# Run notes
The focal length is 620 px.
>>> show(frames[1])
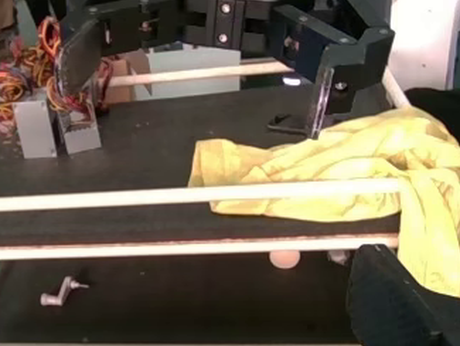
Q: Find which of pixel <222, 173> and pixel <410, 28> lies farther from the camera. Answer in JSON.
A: {"answer": "pixel <410, 28>"}
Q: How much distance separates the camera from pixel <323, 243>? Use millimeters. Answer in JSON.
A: {"answer_mm": 1173}
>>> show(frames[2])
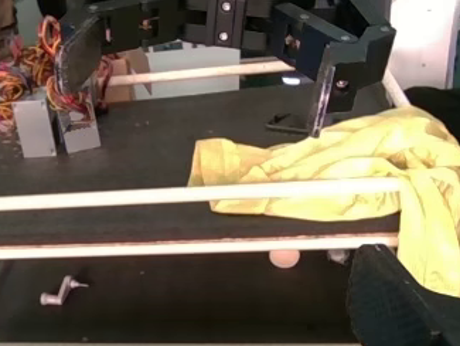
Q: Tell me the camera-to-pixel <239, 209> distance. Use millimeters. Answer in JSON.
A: {"answer_mm": 1189}
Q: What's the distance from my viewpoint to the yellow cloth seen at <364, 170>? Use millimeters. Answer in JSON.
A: {"answer_mm": 1148}
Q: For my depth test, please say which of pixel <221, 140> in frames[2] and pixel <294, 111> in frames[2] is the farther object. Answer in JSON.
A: {"answer": "pixel <294, 111> in frames[2]"}
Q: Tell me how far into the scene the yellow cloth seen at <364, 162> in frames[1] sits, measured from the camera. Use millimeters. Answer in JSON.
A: {"answer_mm": 1152}
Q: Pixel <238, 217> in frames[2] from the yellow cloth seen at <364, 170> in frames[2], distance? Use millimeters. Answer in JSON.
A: {"answer_mm": 239}
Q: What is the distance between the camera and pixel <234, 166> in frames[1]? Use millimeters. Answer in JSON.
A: {"answer_mm": 1305}
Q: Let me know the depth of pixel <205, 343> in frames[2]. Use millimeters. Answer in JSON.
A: {"answer_mm": 1375}
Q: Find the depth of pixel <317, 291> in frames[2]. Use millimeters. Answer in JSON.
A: {"answer_mm": 1594}
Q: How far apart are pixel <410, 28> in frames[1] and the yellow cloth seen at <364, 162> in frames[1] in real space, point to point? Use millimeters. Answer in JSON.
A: {"answer_mm": 1049}
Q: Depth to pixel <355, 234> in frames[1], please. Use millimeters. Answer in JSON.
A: {"answer_mm": 1171}
